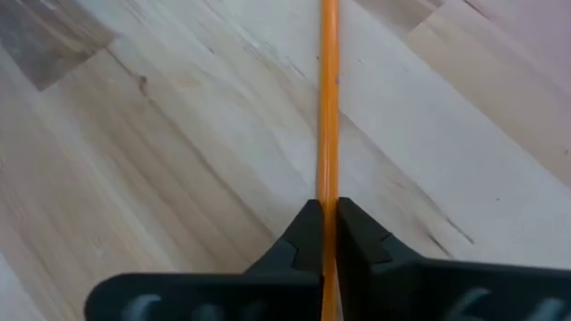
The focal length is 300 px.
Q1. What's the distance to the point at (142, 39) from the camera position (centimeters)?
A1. Estimated at 12.9 centimeters.

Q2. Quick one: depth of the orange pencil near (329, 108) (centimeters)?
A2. Maybe 11.3 centimeters.

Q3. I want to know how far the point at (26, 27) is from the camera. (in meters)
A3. 0.131 meters, roughly.

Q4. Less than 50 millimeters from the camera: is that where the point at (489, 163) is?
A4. nope

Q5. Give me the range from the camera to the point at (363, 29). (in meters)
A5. Estimated at 0.126 meters.

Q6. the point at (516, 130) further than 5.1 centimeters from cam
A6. yep

